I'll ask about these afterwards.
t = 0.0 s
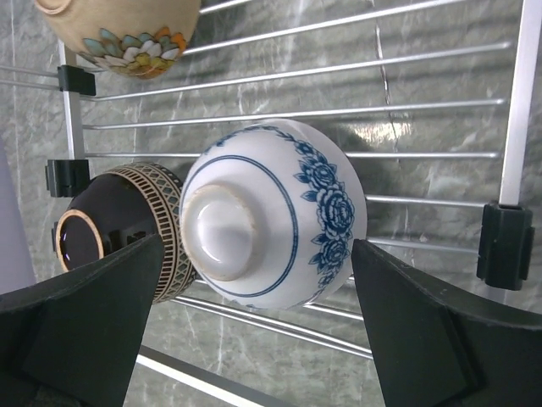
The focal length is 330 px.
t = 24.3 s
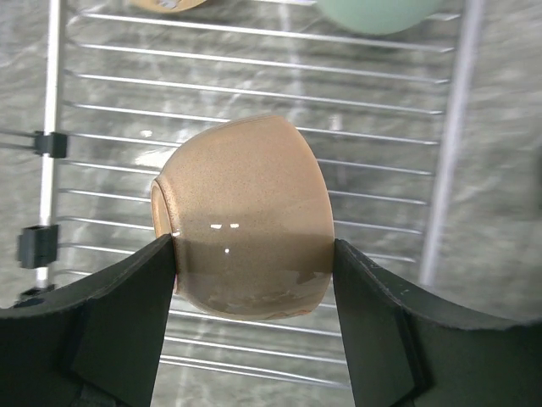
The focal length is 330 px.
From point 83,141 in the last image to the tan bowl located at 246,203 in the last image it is 25.4 centimetres.
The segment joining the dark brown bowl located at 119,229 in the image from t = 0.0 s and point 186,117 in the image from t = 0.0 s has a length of 12.6 centimetres.
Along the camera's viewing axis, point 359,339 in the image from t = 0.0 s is 24.5 centimetres out.
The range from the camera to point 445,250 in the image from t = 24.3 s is 31.1 centimetres.
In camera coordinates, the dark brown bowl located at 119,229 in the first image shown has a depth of 21.0 centimetres.
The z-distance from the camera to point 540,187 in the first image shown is 18.0 centimetres.
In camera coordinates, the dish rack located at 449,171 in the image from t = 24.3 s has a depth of 23.7 centimetres.
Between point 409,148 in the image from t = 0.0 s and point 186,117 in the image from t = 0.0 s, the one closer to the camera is point 409,148 in the image from t = 0.0 s.
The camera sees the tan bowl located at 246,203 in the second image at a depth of 13.5 centimetres.
